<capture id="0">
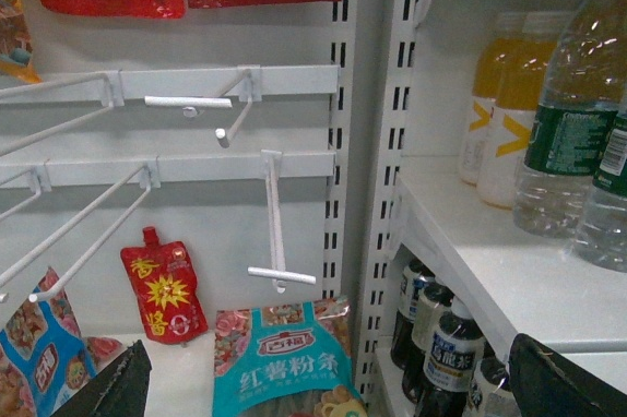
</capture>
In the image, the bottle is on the right.
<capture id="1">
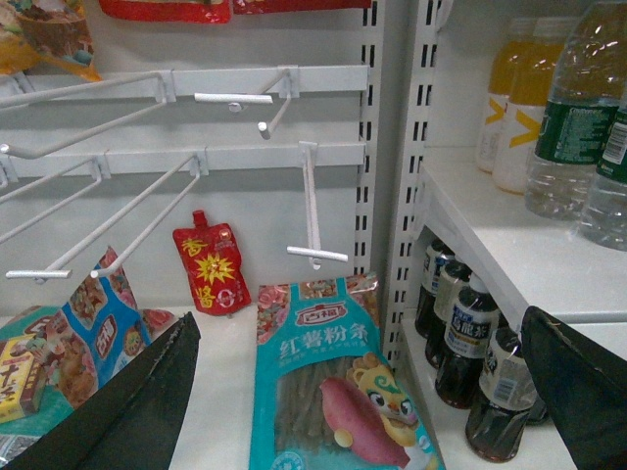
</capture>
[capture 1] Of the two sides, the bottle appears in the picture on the right.
